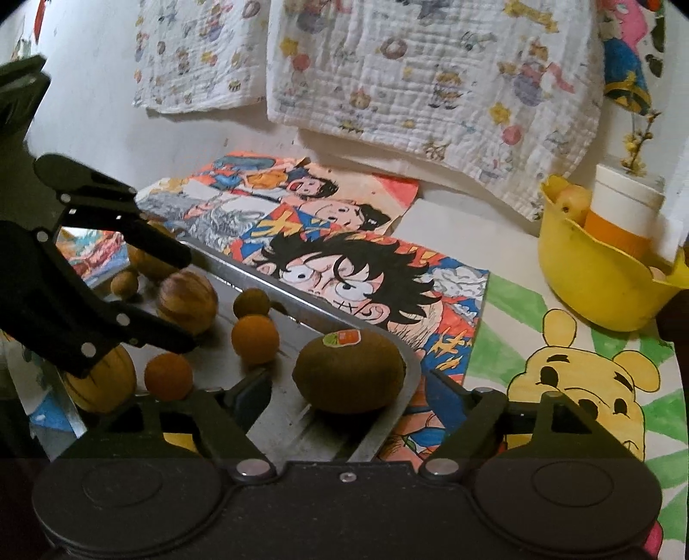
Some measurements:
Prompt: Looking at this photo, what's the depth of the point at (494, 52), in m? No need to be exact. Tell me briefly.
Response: The z-distance from the camera to the point at (494, 52) is 0.27 metres.

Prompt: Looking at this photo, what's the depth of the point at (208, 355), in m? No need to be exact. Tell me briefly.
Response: The z-distance from the camera to the point at (208, 355) is 0.22 metres.

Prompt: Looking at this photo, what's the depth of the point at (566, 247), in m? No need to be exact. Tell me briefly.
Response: The z-distance from the camera to the point at (566, 247) is 0.25 metres.

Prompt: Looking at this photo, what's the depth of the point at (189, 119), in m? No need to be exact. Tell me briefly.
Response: The z-distance from the camera to the point at (189, 119) is 0.58 metres.

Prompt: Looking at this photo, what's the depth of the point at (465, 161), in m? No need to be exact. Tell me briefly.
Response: The z-distance from the camera to the point at (465, 161) is 0.38 metres.

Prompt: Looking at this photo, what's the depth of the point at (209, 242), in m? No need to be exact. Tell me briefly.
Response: The z-distance from the camera to the point at (209, 242) is 0.34 metres.

